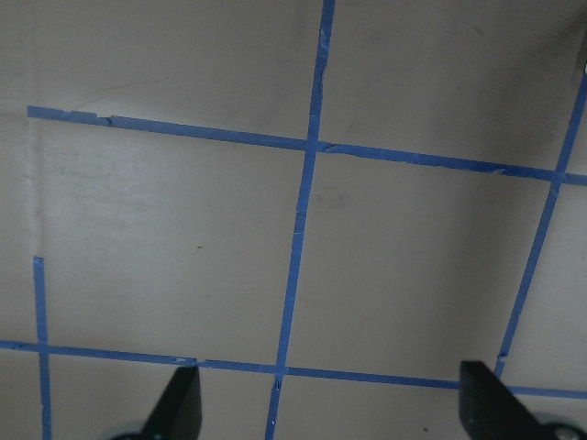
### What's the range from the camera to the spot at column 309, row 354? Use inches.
17.7 in

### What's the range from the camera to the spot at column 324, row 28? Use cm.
35.8 cm

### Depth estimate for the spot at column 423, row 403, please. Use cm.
47.4 cm

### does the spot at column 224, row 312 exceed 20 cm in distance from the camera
yes

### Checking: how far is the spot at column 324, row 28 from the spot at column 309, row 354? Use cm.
31.6 cm

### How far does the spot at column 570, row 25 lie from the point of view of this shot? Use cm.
36.4 cm

